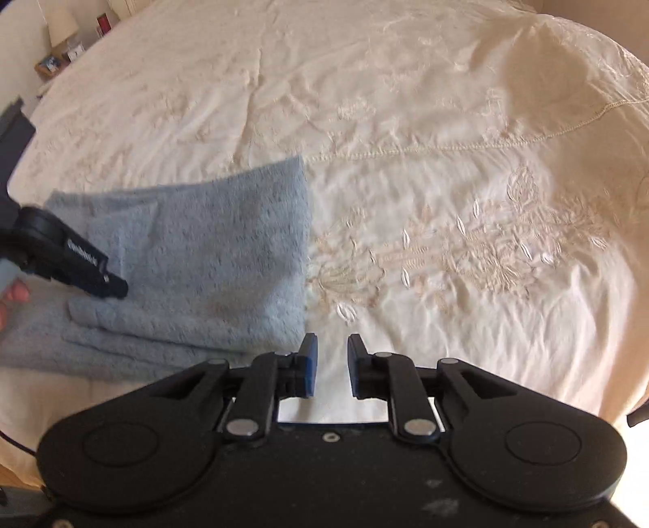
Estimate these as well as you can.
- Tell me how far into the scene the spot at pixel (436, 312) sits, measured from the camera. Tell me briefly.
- About 21.7 centimeters from the camera.
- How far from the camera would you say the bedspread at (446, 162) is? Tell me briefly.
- Depth: 27.8 centimeters.
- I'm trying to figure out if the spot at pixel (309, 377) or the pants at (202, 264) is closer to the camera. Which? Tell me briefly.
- The spot at pixel (309, 377) is closer.
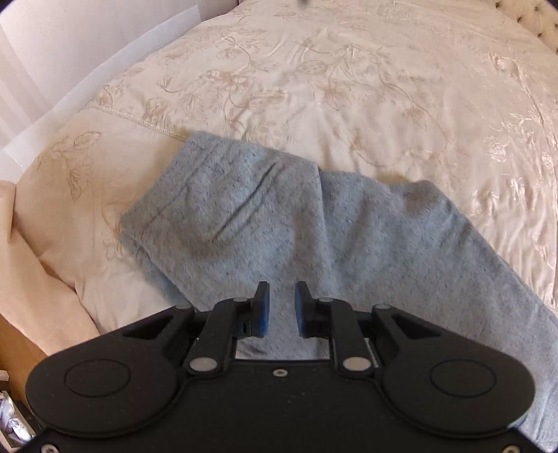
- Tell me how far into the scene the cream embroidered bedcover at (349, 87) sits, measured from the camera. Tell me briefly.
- About 33.7 centimeters from the camera.
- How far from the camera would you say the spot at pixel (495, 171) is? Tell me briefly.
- Depth: 27.8 centimeters.
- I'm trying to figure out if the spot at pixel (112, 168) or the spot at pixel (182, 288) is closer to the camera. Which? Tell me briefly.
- The spot at pixel (182, 288) is closer.
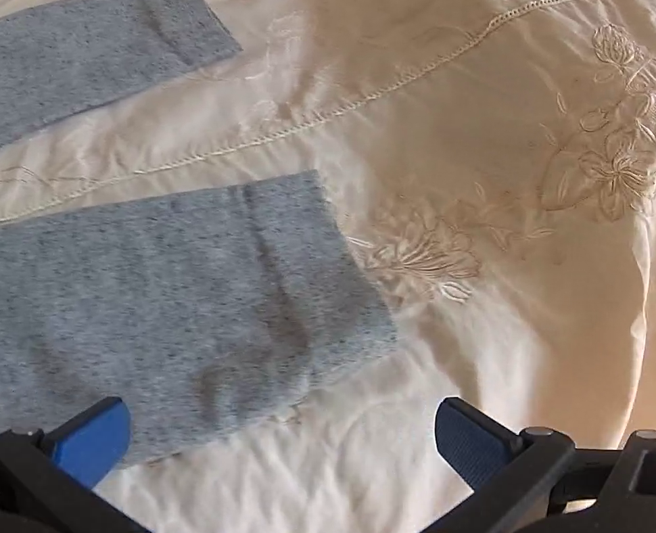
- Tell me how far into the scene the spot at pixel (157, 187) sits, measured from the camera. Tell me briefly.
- About 27.2 centimeters from the camera.
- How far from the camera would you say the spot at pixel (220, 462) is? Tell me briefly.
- Depth: 22.2 centimeters.
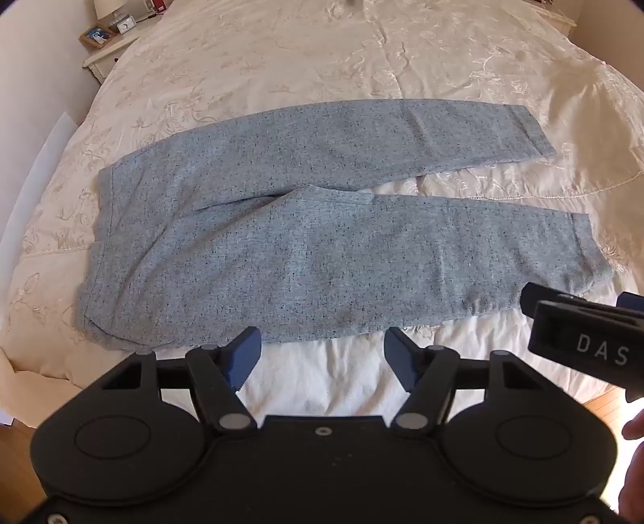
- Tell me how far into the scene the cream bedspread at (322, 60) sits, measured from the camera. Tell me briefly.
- About 51.2 centimeters from the camera.
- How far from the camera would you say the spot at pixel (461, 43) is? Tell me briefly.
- Depth: 52.1 centimeters.
